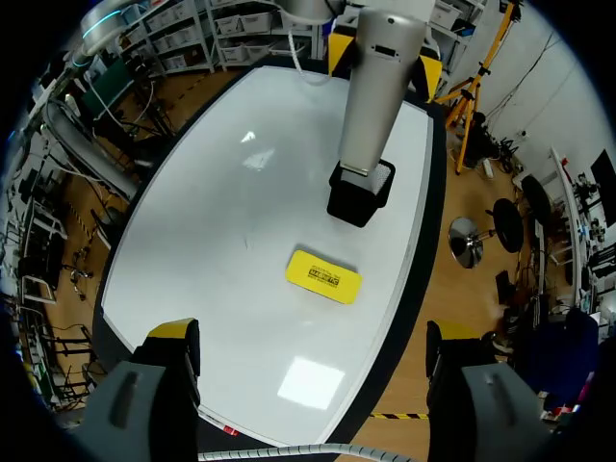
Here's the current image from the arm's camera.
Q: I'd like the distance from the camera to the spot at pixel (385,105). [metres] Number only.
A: 0.137
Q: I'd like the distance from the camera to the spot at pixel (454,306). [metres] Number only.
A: 1.038
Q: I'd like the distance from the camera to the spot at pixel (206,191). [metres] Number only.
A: 0.356
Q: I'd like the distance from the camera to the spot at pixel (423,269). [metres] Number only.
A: 0.327
